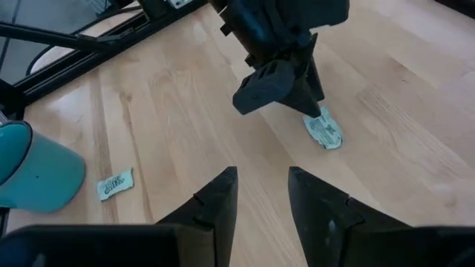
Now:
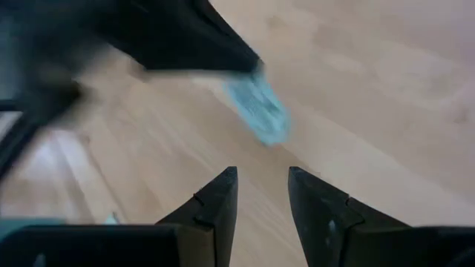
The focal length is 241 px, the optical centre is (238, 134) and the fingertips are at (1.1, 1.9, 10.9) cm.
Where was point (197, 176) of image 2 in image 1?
[217, 162]
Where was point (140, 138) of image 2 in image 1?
[178, 115]
